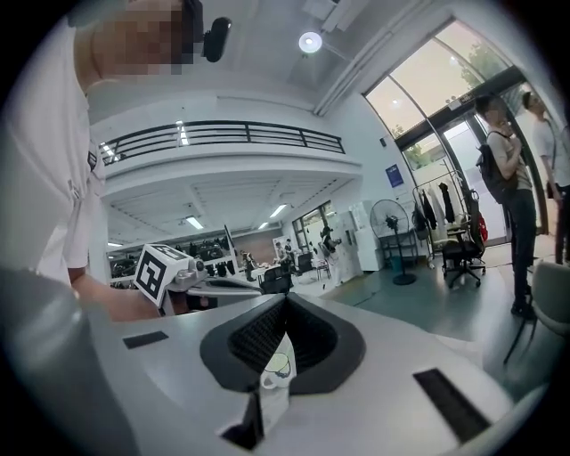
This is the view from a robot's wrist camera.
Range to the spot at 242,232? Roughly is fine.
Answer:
approx. 166 in
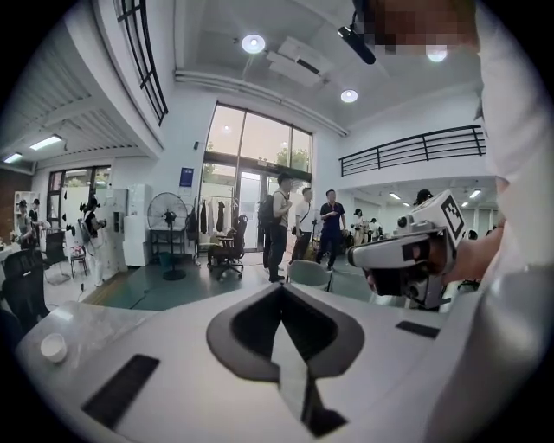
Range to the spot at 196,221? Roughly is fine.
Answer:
approx. 104 in
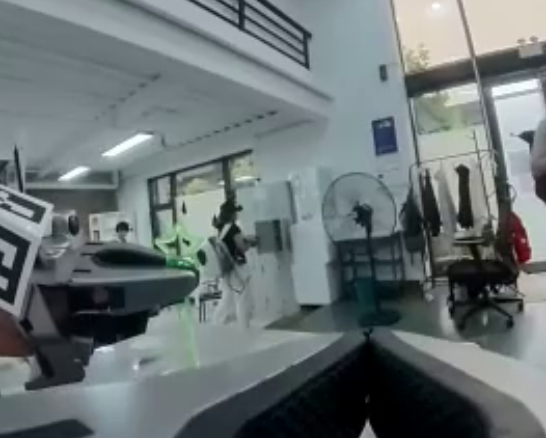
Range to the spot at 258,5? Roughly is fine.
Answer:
approx. 128 in
